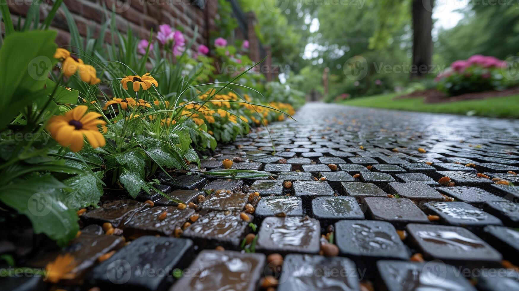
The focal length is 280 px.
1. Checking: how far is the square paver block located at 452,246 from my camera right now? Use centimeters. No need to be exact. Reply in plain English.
The square paver block located at 452,246 sits about 33 cm away.
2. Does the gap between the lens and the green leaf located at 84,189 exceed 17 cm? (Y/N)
Y
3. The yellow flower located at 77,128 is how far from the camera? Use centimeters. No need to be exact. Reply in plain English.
Somewhere near 35 cm.
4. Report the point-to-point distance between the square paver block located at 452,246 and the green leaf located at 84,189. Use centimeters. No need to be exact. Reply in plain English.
The distance is about 48 cm.
